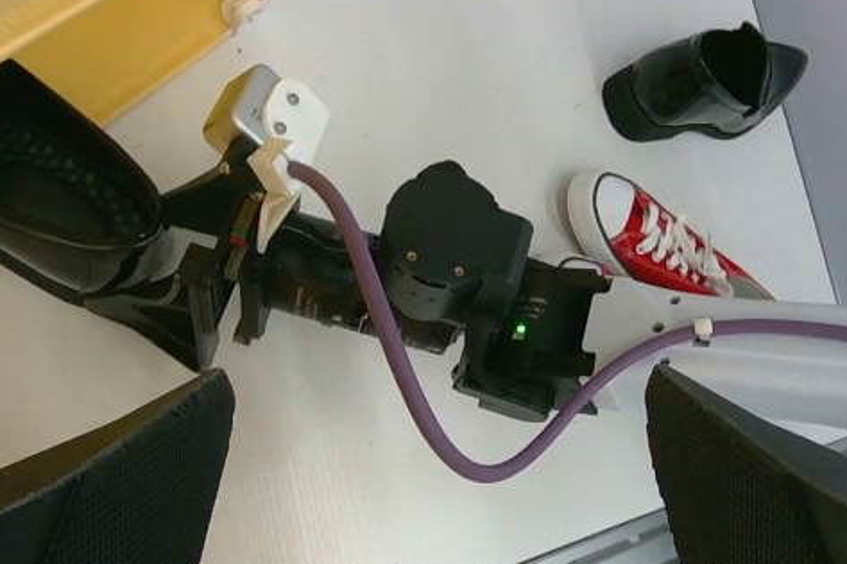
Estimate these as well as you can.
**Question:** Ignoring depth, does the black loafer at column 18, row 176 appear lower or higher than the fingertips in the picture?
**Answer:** higher

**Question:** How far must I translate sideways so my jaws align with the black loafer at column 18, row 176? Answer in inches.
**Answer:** left 9.0

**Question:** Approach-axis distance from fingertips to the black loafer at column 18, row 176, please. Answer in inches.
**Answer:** 8.4

